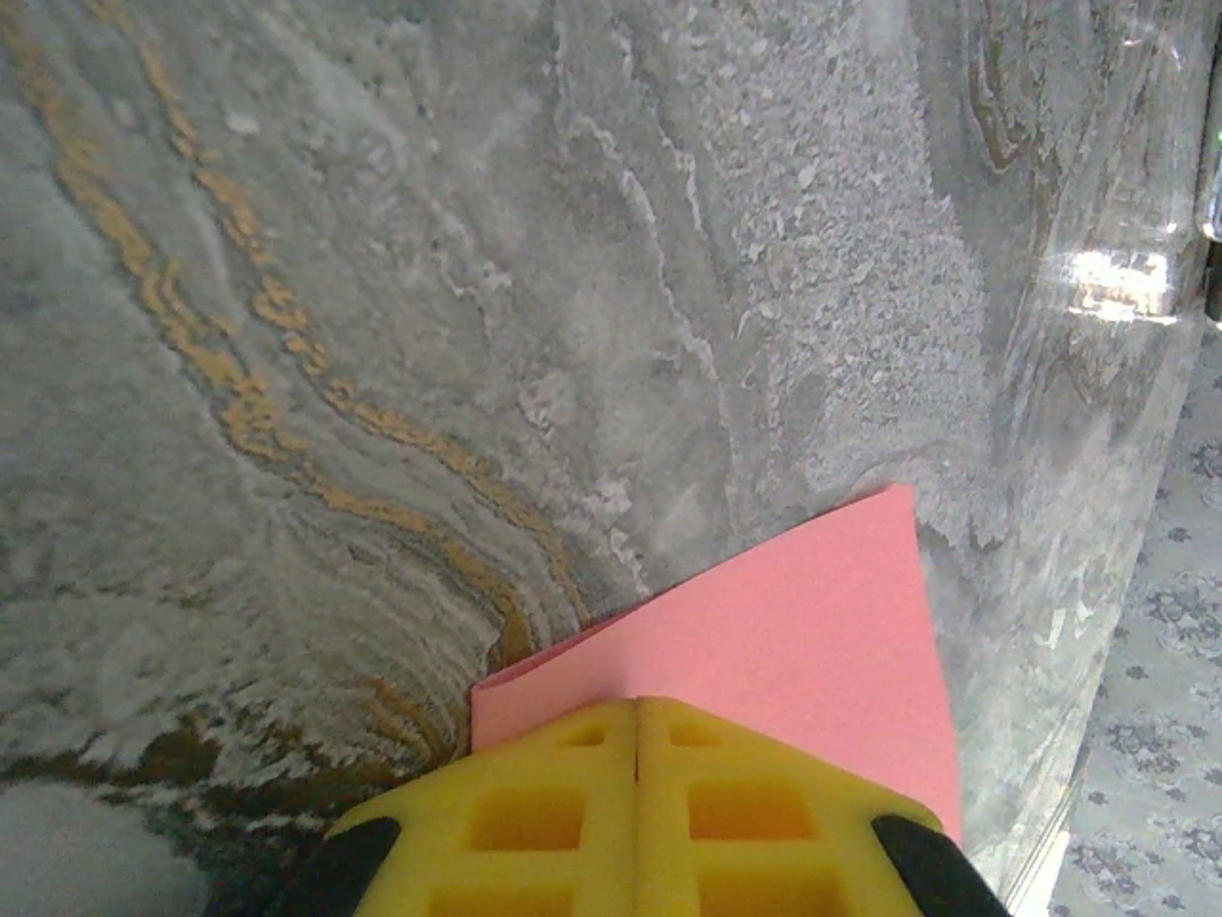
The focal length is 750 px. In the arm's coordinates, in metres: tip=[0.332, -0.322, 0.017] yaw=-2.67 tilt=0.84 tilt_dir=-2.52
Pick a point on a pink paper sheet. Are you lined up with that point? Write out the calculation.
Pink paper sheet: pixel (799, 640)
Going straight down, the gripper lands at: (617, 733)
Error right in the picture ~ 0.044 m
Error up in the picture ~ -0.007 m, after correcting for the viewing angle (in raw pixels, the point is above the landing spot)
Picture right, in the arm's axes = (cos(yaw), sin(yaw)) = (cos(-2.67), sin(-2.67)) = (-0.891, -0.454)
Picture up, in the arm's axes = (-sin(yaw), cos(yaw)) = (0.454, -0.891)
Move = error right * picture right + error up * picture up = 0.044 * (-0.891, -0.454) + (-0.007) * (0.454, -0.891) = (-0.042, -0.014) m
Goal = tip + move = (0.332, -0.322) + (-0.042, -0.014) = (0.290, -0.336) m
Length of the move = sqrt((-0.042)**2 + (-0.014)**2) = 0.044 m
Lined up (within 0.02 m)? 0.044 >= 0.02, so no
